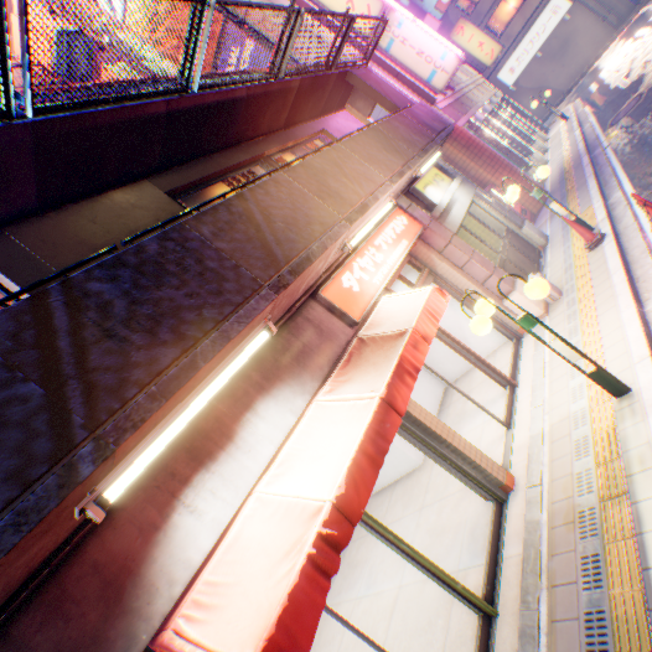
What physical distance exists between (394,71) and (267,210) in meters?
13.7

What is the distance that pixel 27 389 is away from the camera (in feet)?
8.05

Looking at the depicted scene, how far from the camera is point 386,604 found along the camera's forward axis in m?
6.74

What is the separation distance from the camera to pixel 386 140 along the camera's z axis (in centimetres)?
809

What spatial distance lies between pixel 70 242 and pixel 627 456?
7.02 meters

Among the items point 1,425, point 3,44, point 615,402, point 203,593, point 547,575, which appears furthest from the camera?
point 615,402

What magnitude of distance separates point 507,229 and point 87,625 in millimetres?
12106

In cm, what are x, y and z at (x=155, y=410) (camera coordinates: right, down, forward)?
(-118, 59, 274)

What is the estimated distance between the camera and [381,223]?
7.98 m

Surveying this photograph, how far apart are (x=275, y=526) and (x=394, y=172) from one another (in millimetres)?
6224

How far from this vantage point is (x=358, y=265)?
6744mm

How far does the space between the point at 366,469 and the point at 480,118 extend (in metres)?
18.1

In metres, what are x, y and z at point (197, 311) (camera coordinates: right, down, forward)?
(-1.10, -0.12, 3.39)

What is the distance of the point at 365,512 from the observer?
4.66 meters

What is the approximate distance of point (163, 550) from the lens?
318 centimetres

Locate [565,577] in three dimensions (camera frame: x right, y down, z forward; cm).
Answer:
(254, 266, 418)

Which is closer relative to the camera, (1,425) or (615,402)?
(1,425)

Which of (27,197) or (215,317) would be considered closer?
(215,317)

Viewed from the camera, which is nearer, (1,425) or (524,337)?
(1,425)

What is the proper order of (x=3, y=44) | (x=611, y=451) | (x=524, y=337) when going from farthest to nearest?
(x=524, y=337) > (x=611, y=451) > (x=3, y=44)

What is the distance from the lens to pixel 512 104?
25.8 meters

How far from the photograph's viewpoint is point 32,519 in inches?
83.0

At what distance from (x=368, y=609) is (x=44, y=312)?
23.9 feet
